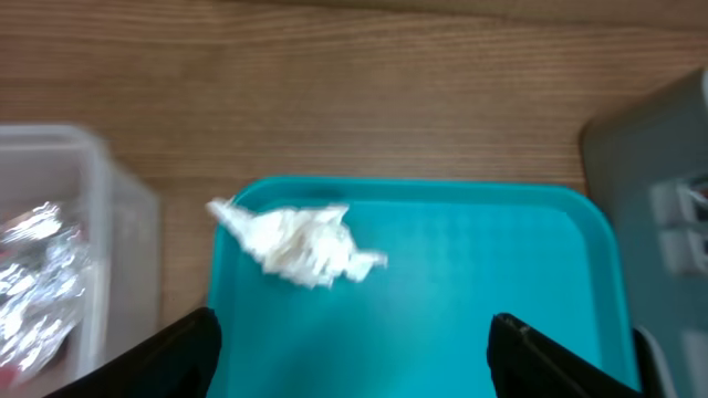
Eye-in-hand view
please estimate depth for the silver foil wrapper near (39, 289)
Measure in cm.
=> 24.5
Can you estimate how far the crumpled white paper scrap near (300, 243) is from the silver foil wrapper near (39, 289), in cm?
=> 18.5
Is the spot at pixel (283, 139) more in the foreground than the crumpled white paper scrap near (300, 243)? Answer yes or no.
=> no
